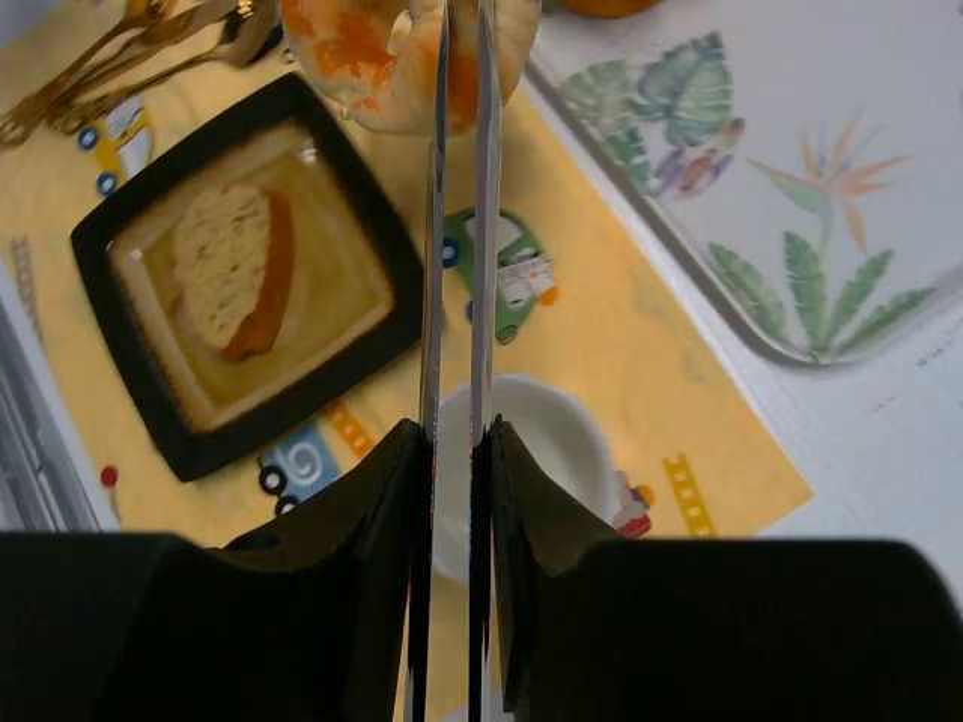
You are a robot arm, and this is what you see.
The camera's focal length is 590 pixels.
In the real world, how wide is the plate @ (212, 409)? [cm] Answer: about 19.8 cm
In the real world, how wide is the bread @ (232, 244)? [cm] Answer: about 7.1 cm
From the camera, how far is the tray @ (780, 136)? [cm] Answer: about 32.5 cm
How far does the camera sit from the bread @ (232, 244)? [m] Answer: about 0.354 m
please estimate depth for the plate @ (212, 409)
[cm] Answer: about 36.2 cm
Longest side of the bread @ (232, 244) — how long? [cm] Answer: about 10.7 cm
